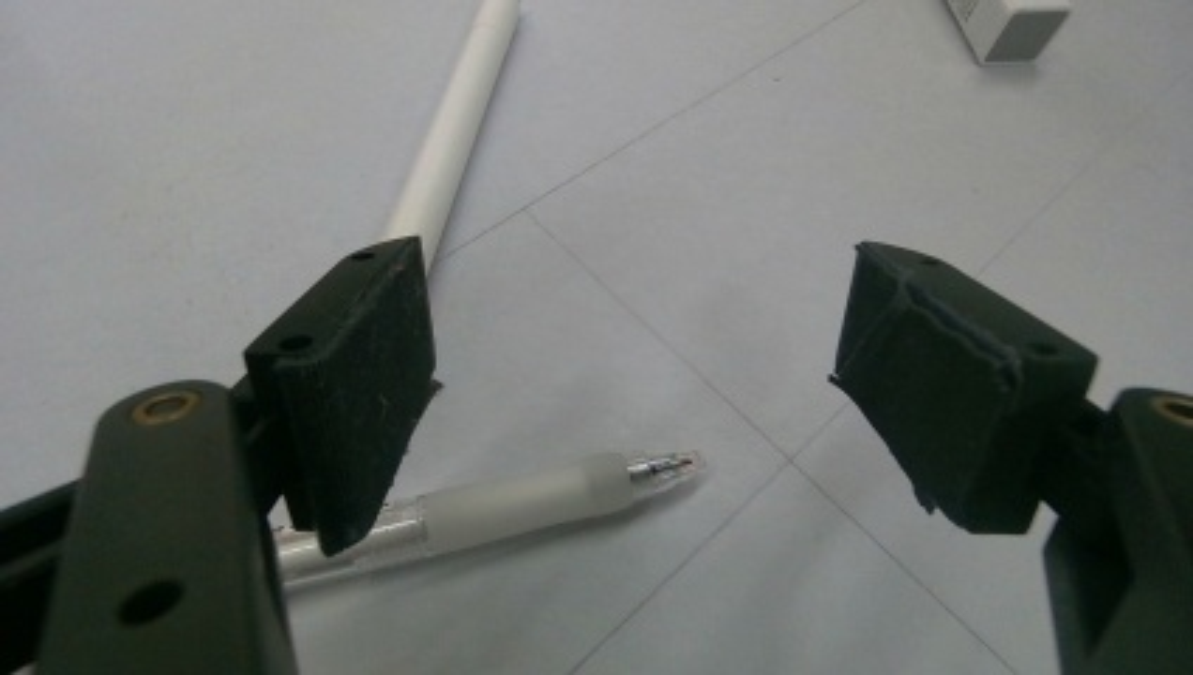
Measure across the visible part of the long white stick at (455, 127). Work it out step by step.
Real span ≈ 1.2 cm
Opposite edges: (433, 119), (475, 135)
Span in the image = √((475 − 433)² + (135 − 119)²) = 45 px
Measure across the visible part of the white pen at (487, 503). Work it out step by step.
Real span ≈ 1.0 cm
Opposite edges: (483, 483), (496, 537)
Span in the image = √((496 − 483)² + (537 − 483)²) = 56 px
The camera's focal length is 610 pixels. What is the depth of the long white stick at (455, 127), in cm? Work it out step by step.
Depth = focal length × real span / span in the image = 610 × 1.2 / 45 = 16.3 cm
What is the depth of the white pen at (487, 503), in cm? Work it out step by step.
Depth = focal length × real span / span in the image = 610 × 1.0 / 56 = 10.9 cm
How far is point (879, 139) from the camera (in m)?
0.178
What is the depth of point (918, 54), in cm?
19.9
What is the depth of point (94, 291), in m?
0.150
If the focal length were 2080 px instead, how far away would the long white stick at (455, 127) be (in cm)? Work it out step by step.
Depth = focal length × real span / span in the image = 2080 × 1.2 / 45 = 55.5 cm
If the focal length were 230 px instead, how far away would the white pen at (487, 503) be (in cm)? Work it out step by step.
Depth = focal length × real span / span in the image = 230 × 1.0 / 56 = 4.1 cm
